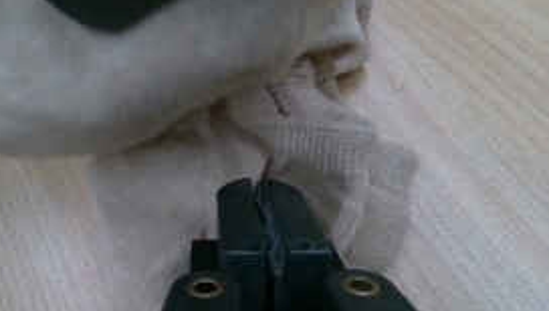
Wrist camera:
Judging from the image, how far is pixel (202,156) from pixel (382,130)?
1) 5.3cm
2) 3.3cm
1
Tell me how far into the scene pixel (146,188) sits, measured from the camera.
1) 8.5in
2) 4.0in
2
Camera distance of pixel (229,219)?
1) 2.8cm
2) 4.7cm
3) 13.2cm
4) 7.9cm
4
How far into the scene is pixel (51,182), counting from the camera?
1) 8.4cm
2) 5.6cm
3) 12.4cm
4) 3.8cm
3
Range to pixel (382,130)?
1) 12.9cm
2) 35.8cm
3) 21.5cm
1
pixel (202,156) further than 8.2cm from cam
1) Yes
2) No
1
